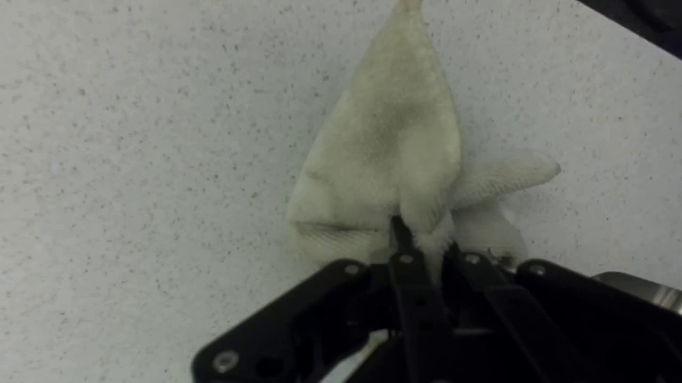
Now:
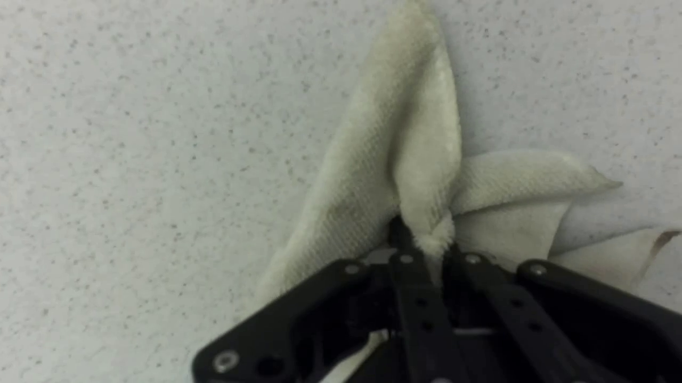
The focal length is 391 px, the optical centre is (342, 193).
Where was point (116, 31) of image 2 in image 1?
[39, 184]
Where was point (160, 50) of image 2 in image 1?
[72, 201]
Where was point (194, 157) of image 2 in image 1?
[86, 270]
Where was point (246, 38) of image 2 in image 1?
[138, 202]
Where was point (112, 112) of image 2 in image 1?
[25, 235]
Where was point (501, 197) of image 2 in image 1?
hidden
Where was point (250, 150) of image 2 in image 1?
[130, 270]
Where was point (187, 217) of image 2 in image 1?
[74, 307]
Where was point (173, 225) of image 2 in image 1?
[62, 312]
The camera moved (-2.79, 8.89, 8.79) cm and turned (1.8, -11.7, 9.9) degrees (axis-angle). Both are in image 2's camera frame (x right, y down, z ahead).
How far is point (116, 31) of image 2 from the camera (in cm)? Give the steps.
Same point in image 1: (39, 184)
Lens distortion: small
Corrected for the turn = (39, 184) rotated by (-1.8, 11.7, -9.9) degrees = (153, 236)
Disparity in y = 236 − 31 = 205 px
Pixels from centre = 236 − 193 = 43 px
Depth = (focal length × move down − pixels from centre × move ahead) / disparity = (391 × 8.89 − 43 × 8.79) / 205 = (3475.99 − 377.97) / 205 = 3098.02 / 205 = 15.1 cm
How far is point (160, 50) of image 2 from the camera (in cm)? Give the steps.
Same point in image 1: (72, 201)
Lens distortion: small
Corrected for the turn = (72, 201) rotated by (-1.8, 11.7, -9.9) degrees = (181, 247)
Disparity in y = 247 − 50 = 197 px
Pixels from centre = 247 − 193 = 54 px
Depth = (focal length × move down − pixels from centre × move ahead) / disparity = (391 × 8.89 − 54 × 8.79) / 197 = (3475.99 − 474.66) / 197 = 3001.33 / 197 = 15.2 cm
